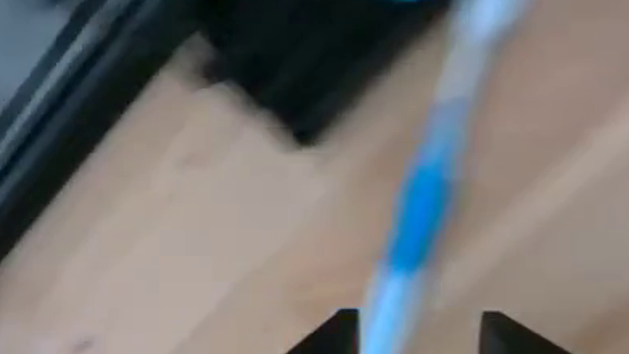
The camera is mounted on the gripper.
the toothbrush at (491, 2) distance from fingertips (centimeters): 12
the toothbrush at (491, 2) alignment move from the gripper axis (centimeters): right 3 / up 7
